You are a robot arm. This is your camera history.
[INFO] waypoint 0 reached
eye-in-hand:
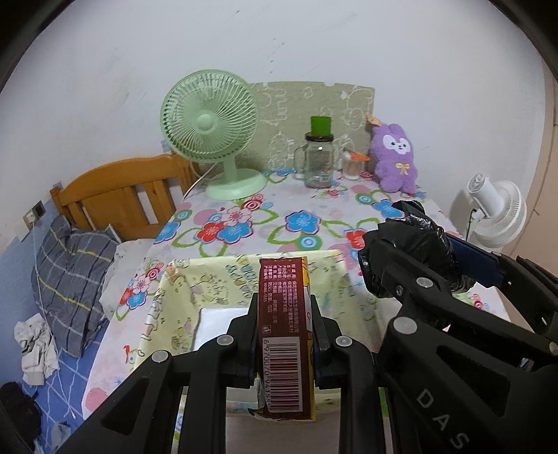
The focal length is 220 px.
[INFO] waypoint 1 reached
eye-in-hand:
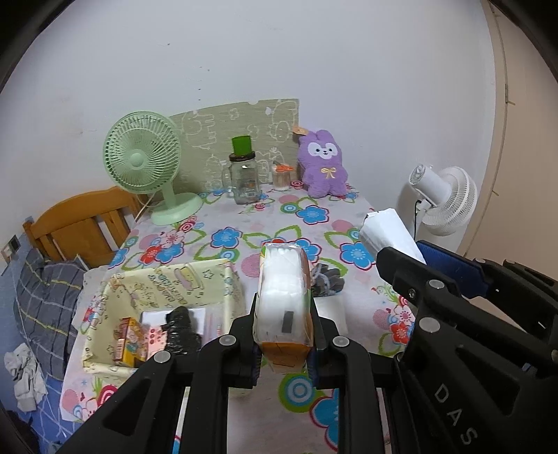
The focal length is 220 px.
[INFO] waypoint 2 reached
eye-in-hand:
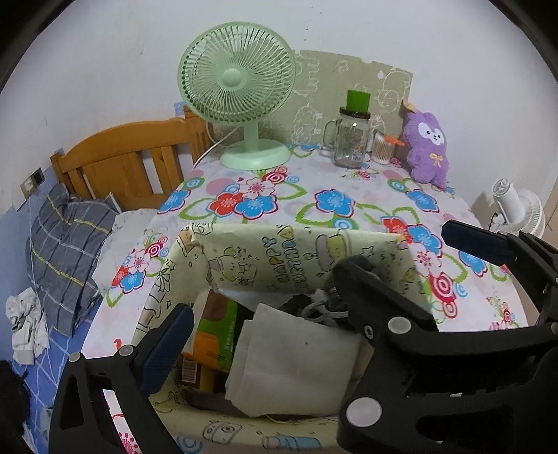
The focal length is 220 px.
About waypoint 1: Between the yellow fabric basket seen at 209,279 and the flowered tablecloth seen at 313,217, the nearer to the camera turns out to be the yellow fabric basket.
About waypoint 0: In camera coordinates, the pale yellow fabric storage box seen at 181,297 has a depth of 0.222 m.
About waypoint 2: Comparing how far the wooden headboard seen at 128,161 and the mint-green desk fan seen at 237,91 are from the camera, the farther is the wooden headboard.
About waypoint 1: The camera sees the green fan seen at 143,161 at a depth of 0.387 m.
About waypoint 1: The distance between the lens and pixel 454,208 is 0.546 m.
